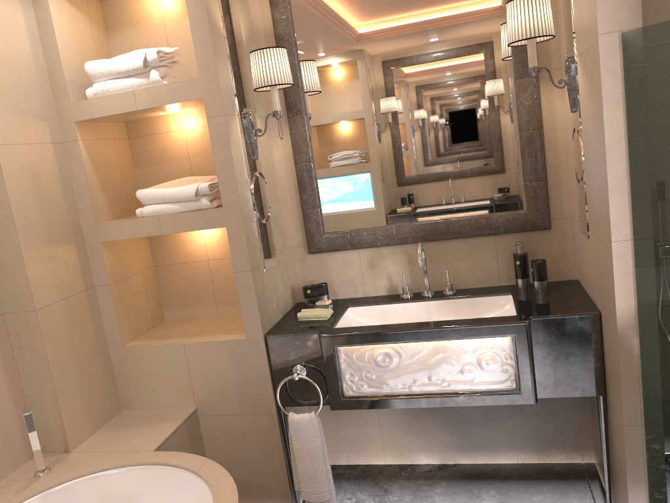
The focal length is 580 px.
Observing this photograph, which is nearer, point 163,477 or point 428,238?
point 163,477

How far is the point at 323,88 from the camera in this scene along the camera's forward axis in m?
2.68

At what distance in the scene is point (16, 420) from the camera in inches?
90.5

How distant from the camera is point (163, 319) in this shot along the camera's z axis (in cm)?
298

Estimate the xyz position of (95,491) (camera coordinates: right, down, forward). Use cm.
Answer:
(-89, 90, 217)

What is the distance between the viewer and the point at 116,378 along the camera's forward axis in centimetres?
268

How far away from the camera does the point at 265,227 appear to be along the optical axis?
2.60m

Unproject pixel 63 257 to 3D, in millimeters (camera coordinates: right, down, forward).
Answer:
(-1138, 26, 2429)

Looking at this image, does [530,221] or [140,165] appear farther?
[140,165]

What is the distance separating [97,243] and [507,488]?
6.93 feet

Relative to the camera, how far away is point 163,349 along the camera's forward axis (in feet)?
8.50

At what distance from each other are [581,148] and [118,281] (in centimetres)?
204

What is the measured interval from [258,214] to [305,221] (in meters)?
0.33

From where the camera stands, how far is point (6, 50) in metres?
2.24

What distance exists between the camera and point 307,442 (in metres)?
2.41

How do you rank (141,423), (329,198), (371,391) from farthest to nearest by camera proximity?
(329,198) > (141,423) > (371,391)

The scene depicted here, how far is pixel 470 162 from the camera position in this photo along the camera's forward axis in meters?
2.59

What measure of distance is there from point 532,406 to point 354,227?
1.17 metres

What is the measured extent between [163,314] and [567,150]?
209 centimetres

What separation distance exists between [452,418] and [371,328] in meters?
0.79

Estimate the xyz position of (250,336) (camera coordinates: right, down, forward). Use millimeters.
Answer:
(-362, 362, 2479)

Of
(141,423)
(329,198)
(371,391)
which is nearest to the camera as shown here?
(371,391)

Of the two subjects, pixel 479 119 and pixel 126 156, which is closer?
pixel 479 119
